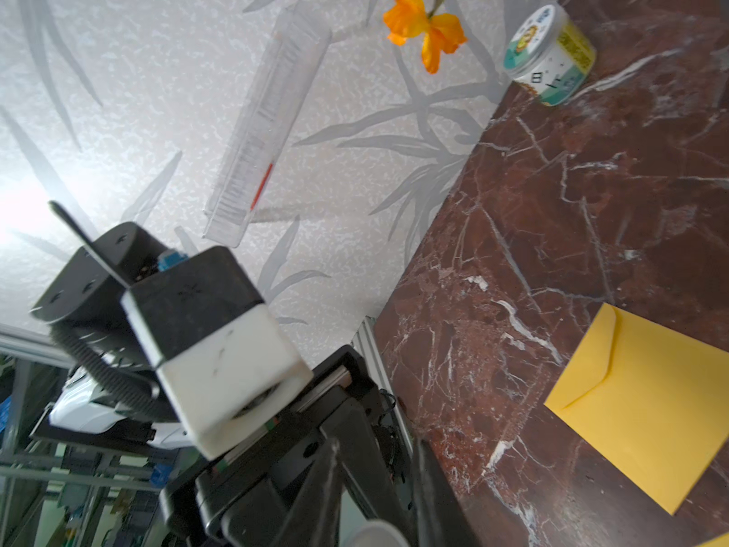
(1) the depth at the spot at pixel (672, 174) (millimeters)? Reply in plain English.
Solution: The depth of the spot at pixel (672, 174) is 275mm.
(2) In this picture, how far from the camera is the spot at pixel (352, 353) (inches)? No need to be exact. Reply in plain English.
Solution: From the viewpoint of this photo, the spot at pixel (352, 353) is 6in away.
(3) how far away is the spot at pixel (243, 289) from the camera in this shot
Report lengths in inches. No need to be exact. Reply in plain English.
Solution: In this image, the depth of the spot at pixel (243, 289) is roughly 4in.
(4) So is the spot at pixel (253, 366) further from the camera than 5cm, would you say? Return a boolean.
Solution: True
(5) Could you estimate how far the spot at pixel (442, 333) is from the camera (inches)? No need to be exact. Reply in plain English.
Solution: Seen from the camera, the spot at pixel (442, 333) lies at a depth of 19in.
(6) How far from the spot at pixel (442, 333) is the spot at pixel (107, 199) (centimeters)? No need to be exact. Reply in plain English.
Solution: The estimated distance from the spot at pixel (442, 333) to the spot at pixel (107, 199) is 63cm.
